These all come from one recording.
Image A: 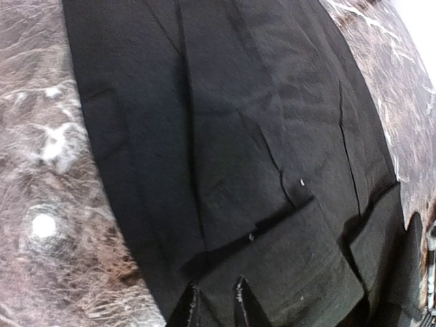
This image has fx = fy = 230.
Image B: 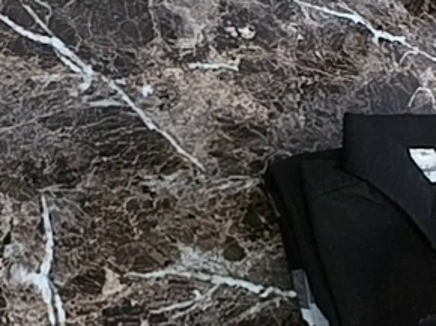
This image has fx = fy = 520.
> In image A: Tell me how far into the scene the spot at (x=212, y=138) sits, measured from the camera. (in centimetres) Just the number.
12.8
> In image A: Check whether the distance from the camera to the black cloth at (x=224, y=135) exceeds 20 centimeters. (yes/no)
no
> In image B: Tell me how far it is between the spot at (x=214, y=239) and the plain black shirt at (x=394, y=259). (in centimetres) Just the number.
11.5
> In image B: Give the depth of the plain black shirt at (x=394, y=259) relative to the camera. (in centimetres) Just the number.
30.7
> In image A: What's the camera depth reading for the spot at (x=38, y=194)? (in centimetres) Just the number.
10.4
